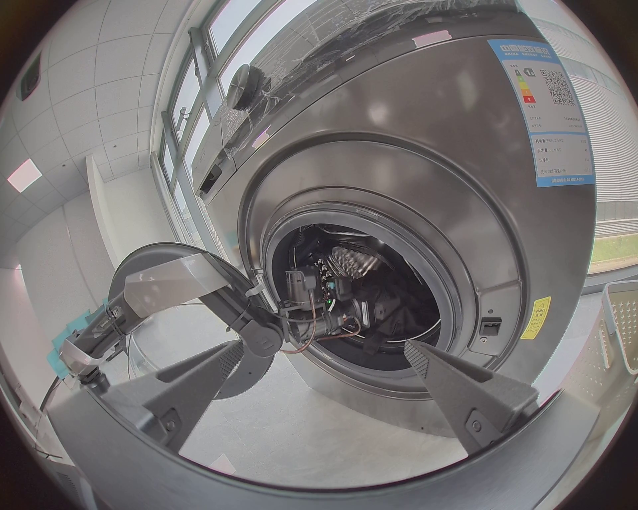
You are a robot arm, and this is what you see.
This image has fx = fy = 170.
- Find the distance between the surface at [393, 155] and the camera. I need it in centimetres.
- 11.7 centimetres.
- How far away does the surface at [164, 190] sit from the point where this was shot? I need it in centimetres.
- 245.5 centimetres.
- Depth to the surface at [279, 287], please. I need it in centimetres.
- 33.1 centimetres.
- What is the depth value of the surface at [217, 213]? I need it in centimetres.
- 33.1 centimetres.
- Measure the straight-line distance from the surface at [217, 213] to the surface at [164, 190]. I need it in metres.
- 3.598 metres.
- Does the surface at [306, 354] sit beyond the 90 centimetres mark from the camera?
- Nope.
